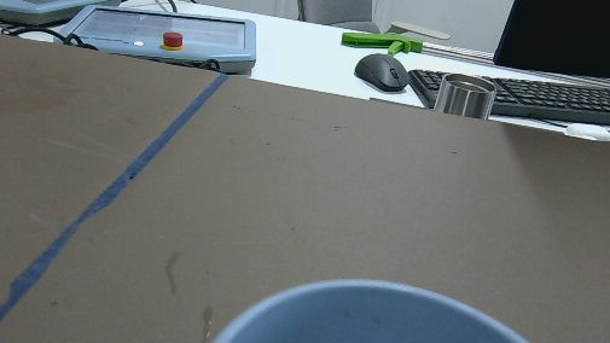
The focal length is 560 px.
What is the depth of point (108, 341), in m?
0.246
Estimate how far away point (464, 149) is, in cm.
48.1
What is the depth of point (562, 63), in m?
0.598
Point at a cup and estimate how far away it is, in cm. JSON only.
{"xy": [466, 96], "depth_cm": 56.9}
